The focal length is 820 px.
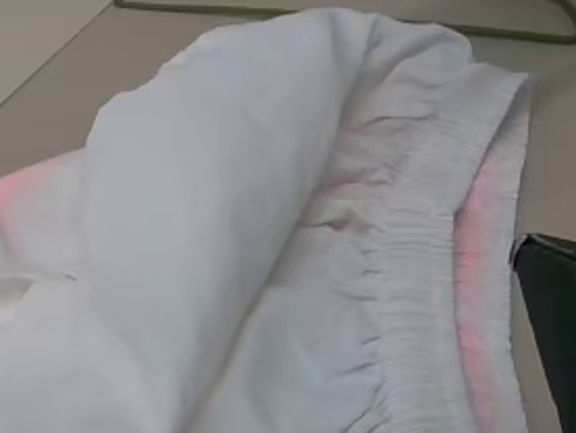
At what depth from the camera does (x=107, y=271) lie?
265 millimetres

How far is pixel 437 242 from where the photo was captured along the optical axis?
1.030 feet

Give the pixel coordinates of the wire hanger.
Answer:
[132, 1]

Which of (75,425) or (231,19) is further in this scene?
(231,19)

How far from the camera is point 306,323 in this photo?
0.292 metres

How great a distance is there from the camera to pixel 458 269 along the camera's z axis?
30.5cm

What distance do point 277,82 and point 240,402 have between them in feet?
0.401

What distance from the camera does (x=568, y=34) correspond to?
1.408 ft

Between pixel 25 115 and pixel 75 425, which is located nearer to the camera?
pixel 75 425

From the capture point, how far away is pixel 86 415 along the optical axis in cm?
23.9

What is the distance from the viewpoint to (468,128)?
356 mm

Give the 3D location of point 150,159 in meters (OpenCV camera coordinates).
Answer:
(-0.048, -0.020, 0.286)

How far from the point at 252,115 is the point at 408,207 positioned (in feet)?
0.237

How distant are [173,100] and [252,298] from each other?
7.9 cm

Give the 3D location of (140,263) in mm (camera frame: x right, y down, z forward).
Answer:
(-48, 15, 263)

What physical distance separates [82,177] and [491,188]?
0.157 meters

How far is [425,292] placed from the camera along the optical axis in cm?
29.8

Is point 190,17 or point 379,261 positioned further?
point 190,17
